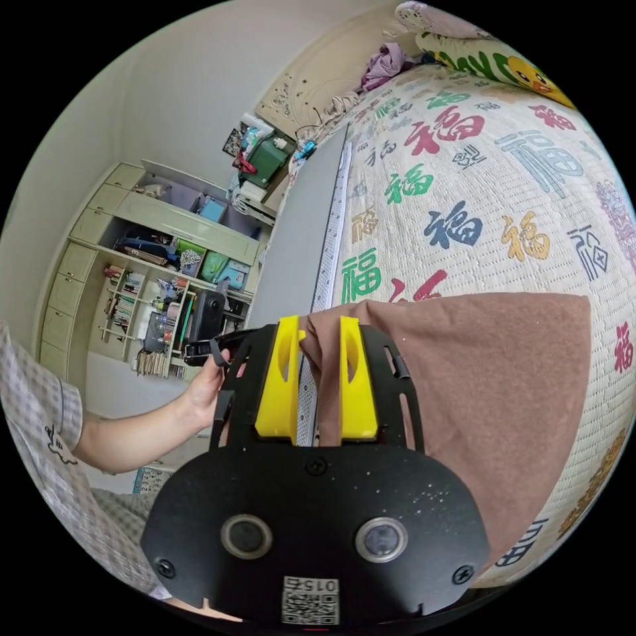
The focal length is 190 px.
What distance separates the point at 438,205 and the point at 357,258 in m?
0.246

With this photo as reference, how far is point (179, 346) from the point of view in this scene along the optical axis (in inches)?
105.31

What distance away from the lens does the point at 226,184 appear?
103.13 inches

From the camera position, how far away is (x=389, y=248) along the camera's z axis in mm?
392

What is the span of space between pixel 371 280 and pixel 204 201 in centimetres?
428.0

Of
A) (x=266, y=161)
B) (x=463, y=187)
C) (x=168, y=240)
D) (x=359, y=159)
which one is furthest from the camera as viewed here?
(x=168, y=240)

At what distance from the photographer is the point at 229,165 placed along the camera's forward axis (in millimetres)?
2249

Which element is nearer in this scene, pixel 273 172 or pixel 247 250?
pixel 273 172

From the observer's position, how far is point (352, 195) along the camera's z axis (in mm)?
581

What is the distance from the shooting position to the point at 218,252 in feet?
9.977

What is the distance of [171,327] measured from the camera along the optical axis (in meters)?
2.612

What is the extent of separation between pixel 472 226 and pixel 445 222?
0.188ft

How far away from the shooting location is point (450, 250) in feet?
0.873

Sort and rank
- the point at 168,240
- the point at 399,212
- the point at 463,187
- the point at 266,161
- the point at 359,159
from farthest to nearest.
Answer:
the point at 168,240 > the point at 266,161 > the point at 359,159 > the point at 399,212 > the point at 463,187

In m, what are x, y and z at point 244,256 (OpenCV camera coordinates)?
(-1.477, -1.322, 3.365)

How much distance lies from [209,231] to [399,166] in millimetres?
3638

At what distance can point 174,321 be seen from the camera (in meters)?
2.624

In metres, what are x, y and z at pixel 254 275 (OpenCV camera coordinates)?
(-1.285, -0.961, 3.478)

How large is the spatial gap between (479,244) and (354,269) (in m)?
0.312

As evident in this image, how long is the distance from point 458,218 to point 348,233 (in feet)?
1.108

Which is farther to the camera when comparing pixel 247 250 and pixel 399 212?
pixel 247 250

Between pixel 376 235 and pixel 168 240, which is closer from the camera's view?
pixel 376 235

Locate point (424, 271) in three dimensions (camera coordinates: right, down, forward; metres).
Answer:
(0.196, -0.098, 0.306)
